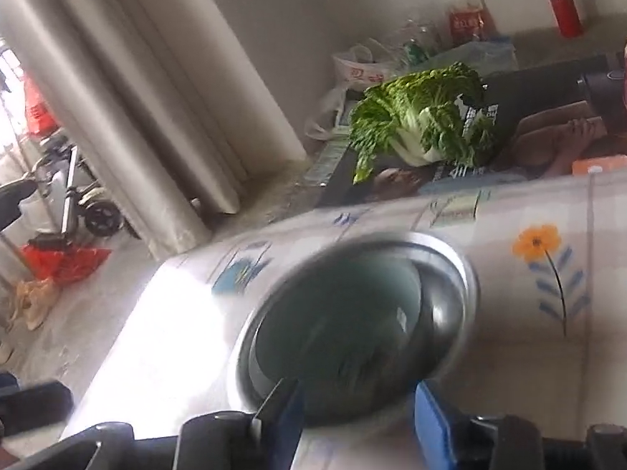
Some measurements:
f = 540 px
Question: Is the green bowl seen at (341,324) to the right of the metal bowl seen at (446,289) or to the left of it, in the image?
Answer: left

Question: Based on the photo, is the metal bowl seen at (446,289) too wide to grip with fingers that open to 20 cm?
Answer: Nope.

